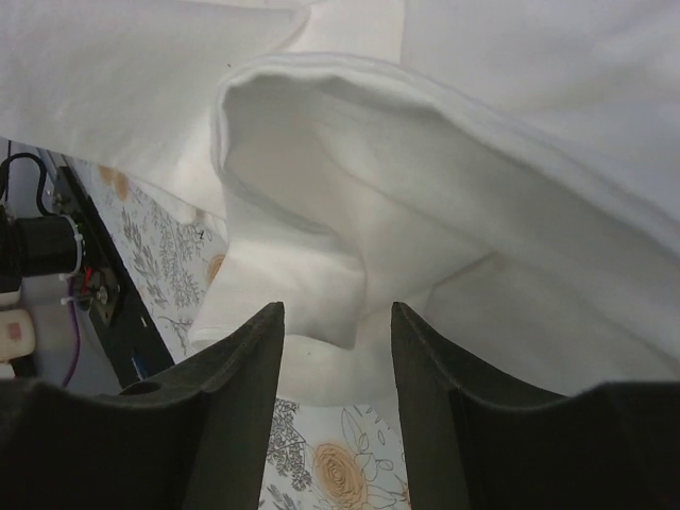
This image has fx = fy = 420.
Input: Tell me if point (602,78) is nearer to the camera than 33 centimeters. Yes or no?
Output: Yes
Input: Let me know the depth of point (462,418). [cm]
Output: 6.2
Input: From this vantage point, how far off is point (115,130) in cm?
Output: 18.9
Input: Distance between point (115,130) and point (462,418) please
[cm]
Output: 19.4
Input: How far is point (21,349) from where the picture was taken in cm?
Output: 66.4
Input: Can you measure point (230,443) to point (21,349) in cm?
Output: 77.3
